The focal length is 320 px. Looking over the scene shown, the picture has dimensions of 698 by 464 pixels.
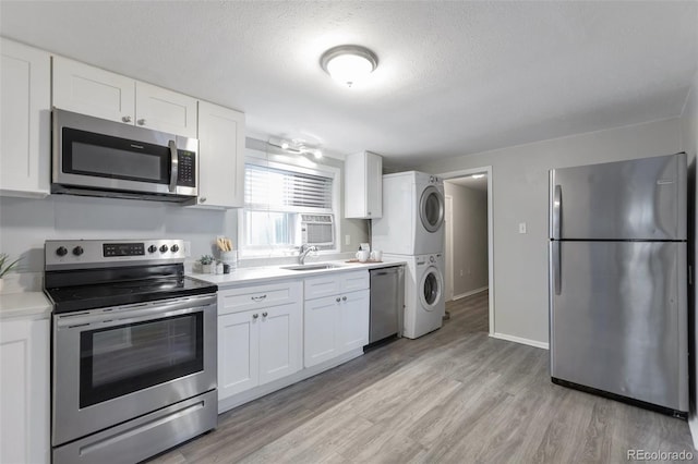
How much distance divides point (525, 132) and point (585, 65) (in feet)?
4.23

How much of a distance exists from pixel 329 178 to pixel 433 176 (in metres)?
1.31

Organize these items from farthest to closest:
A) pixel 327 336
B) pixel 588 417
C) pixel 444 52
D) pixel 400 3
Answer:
pixel 327 336
pixel 588 417
pixel 444 52
pixel 400 3

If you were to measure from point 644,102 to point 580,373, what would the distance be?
2148mm

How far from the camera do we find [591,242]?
239 cm

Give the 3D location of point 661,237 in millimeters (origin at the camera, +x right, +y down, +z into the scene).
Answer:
(2118, 41, 2141)

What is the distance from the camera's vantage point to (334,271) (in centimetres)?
291

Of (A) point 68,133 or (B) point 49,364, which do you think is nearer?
(B) point 49,364

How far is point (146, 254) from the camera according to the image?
7.14ft

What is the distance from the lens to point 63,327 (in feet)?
4.91

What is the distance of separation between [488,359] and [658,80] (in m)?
2.57

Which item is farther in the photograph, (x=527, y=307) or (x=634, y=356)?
(x=527, y=307)

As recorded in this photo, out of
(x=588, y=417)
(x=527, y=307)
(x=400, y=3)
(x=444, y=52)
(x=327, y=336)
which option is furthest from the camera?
(x=527, y=307)

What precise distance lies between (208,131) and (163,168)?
0.47 meters

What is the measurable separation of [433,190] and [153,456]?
3.58 meters

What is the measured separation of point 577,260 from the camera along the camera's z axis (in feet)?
8.06

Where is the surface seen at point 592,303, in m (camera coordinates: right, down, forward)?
(1.85, 0.54, 2.39)

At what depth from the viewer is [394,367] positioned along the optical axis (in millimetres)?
2932

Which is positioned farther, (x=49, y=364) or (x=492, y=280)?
(x=492, y=280)

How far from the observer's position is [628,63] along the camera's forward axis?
1.88 meters

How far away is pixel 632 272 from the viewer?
7.34ft

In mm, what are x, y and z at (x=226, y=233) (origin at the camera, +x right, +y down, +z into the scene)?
(-1100, 15, 2830)

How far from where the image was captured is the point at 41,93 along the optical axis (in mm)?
1722
